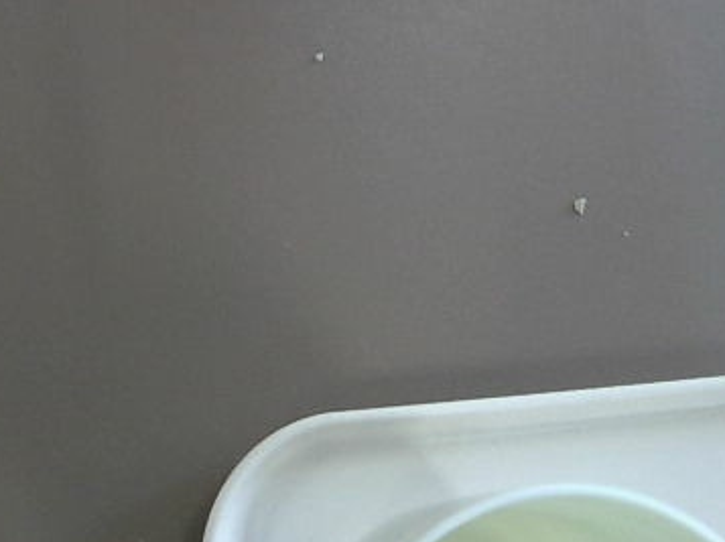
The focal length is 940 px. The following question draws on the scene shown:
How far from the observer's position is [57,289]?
0.751 ft

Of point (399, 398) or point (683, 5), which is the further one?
point (683, 5)

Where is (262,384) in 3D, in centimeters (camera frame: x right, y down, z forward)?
(-2.5, 2.9, 23.8)

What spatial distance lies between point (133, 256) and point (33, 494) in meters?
0.062

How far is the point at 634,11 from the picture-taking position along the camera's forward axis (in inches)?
11.10

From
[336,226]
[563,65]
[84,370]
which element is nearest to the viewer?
[84,370]

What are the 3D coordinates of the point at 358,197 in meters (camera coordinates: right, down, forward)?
(-0.001, -0.019, 0.252)

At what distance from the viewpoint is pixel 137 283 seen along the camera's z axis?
0.768 feet

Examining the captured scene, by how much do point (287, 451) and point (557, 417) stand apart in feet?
0.238

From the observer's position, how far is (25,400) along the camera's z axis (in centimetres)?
22.3

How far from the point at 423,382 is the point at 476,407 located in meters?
0.015

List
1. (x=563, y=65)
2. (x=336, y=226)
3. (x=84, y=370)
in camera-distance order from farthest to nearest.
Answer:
(x=563, y=65) → (x=336, y=226) → (x=84, y=370)

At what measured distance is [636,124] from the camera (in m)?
0.276

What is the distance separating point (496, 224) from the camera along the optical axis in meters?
0.260

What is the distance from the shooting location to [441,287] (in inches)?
9.99

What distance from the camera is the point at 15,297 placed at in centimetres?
22.6

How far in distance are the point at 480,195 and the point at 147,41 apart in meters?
0.099

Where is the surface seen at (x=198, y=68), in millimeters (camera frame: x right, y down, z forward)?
(-44, -54, 247)

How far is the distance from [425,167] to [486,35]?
4.4 centimetres

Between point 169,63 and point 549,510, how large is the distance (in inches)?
5.71

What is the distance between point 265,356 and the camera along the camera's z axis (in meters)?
0.239

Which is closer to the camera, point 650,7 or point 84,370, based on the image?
point 84,370
